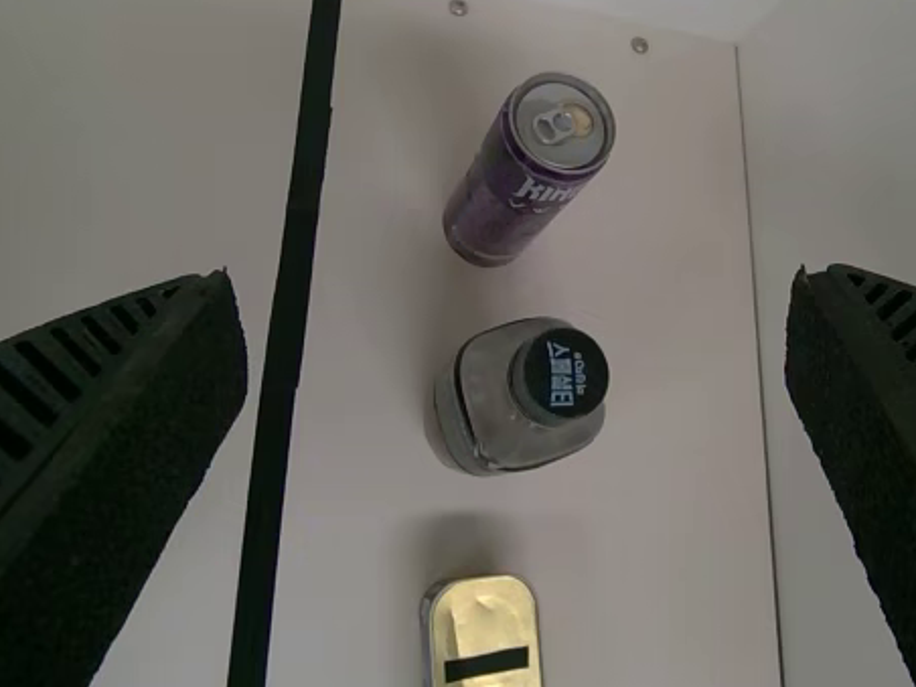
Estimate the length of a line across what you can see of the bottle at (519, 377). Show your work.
True span: about 6.7 cm
Edge pixels: (519, 321), (519, 471)
Span in pixels = 471 - 321 = 150 px
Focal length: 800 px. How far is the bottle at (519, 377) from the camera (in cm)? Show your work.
Distance = focal length * true span / span in pixels = 800 * 6.7 / 150 = 35.7 cm
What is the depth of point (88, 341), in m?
0.09
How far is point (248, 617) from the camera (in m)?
0.40
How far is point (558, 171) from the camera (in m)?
0.38
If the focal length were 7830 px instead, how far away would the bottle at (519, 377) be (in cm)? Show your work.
Distance = focal length * true span / span in pixels = 7830 * 6.7 / 150 = 349.7 cm
